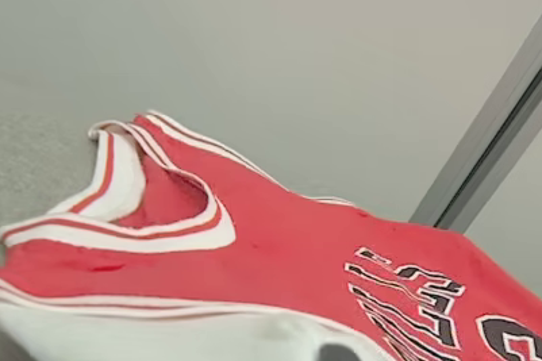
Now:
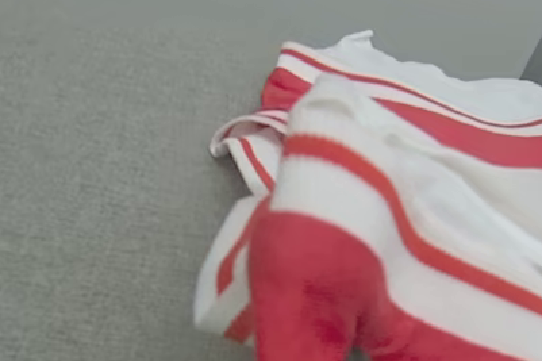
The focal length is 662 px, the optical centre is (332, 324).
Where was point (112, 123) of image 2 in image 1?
out of view
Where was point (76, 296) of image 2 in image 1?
out of view
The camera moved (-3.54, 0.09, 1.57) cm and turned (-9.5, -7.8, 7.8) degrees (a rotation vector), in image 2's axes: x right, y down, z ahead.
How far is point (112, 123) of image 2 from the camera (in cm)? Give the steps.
Same point in image 1: out of view, so can't triangulate
Estimated depth ≈ 24.0 cm
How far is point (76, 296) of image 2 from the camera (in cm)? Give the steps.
Same point in image 1: out of view, so can't triangulate
Estimated depth ≈ 17.8 cm
